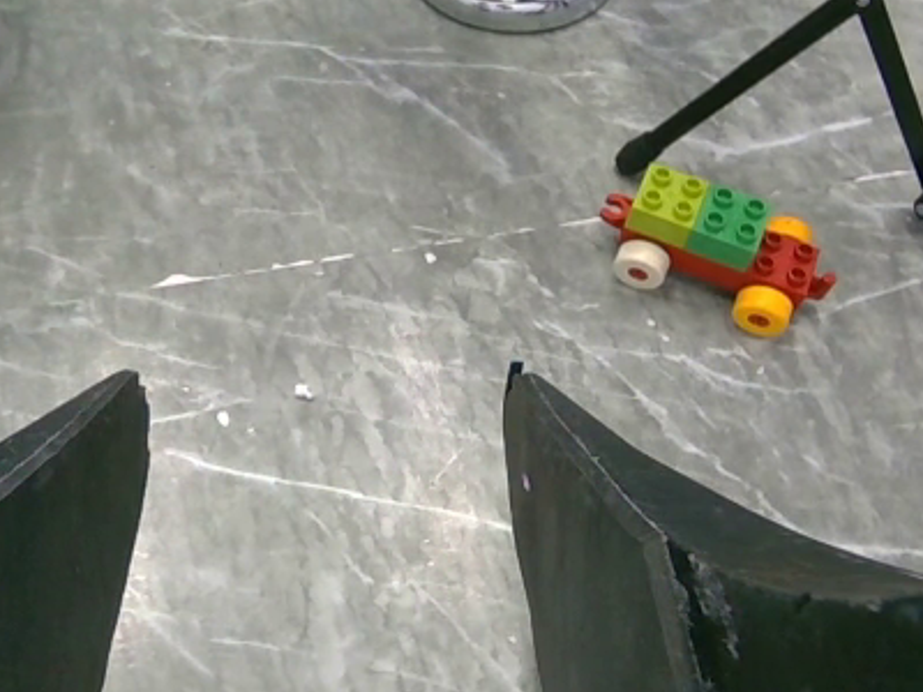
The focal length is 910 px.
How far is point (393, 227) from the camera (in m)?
0.510
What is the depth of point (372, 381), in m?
0.462
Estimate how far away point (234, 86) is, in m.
0.570
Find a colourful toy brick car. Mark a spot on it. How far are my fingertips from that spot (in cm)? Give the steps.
Where the fingertips would meet: at (320, 398), depth ≈ 14.9 cm
Colourful toy brick car: at (718, 234), depth ≈ 44.6 cm
Ahead = object depth − fingertip depth = 44.6 − 14.9 = 29.7 cm
Right of the fingertips ≈ 18.6 cm
Down from the fingertips ≈ -4.4 cm
Distance = √(ahead² + right² + down²) = √(29.7² + 18.6² + (-4.4)²) = 35.3 cm
